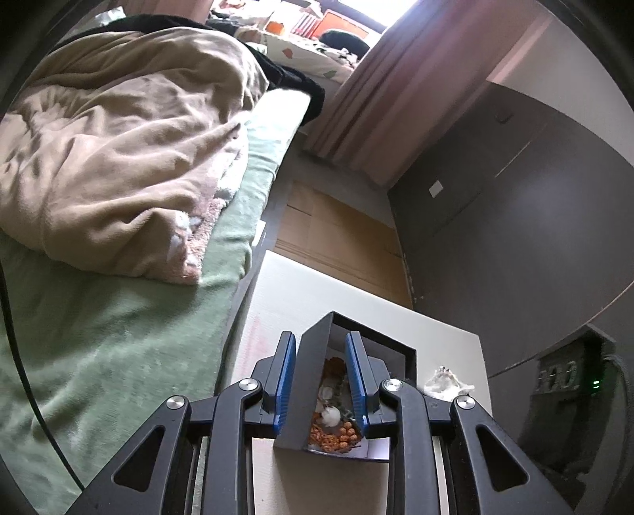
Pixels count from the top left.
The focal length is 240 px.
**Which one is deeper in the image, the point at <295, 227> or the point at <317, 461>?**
the point at <295, 227>

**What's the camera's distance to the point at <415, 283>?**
113.4 centimeters

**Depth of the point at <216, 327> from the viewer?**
21.0 centimeters

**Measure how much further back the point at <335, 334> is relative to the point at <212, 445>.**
16.9 centimeters

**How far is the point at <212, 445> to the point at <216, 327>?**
17.4 centimeters

